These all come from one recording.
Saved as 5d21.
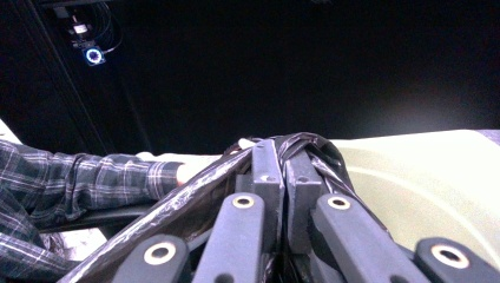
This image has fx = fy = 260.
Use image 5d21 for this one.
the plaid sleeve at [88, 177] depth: 47 cm
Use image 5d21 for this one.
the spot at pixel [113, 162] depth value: 49 cm
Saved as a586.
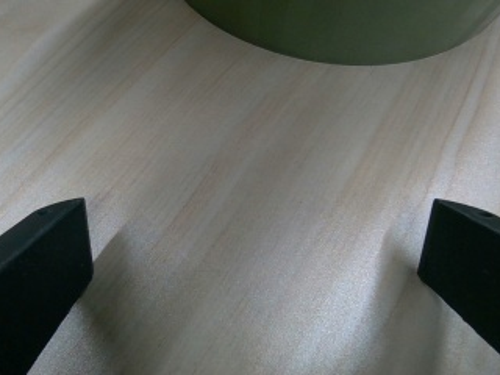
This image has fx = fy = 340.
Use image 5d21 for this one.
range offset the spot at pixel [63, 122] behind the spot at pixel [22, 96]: 16 cm
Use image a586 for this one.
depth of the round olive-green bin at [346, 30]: 12 cm
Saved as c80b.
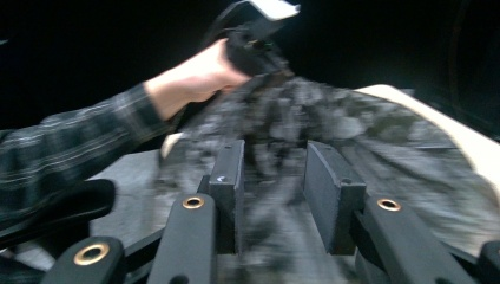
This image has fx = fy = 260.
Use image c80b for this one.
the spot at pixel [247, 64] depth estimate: 32 cm
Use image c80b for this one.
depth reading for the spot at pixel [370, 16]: 128 cm
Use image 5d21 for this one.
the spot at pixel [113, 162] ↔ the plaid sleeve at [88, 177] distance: 5 cm
